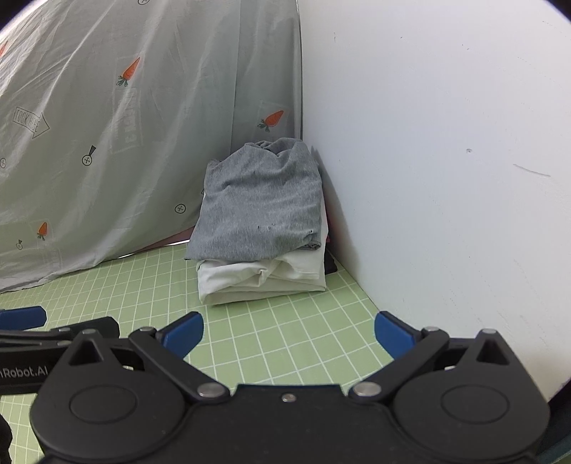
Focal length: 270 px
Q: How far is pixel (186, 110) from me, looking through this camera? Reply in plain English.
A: Looking through the camera, pixel (186, 110) is about 45.6cm away.
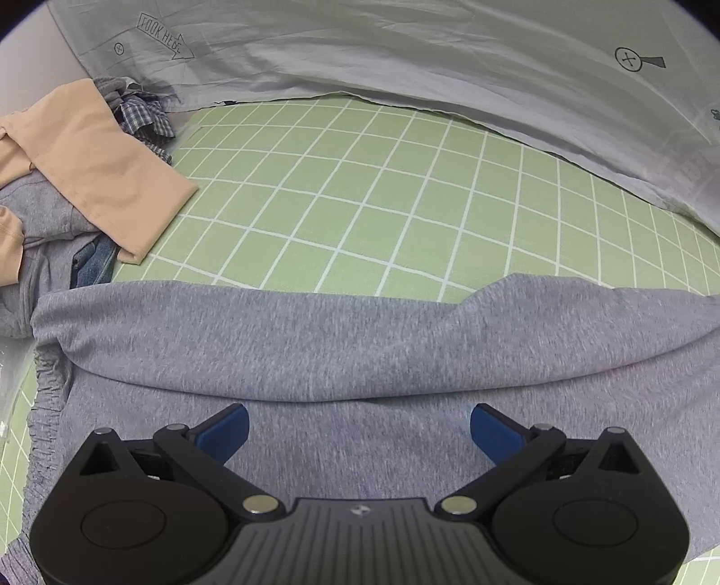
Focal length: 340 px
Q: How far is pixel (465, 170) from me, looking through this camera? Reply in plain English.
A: Looking through the camera, pixel (465, 170) is about 26.7cm away.
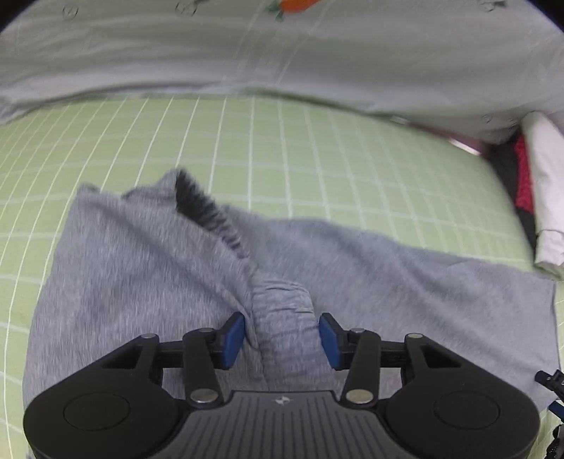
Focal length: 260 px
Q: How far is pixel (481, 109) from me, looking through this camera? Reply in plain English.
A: Looking through the camera, pixel (481, 109) is about 30.6cm away.
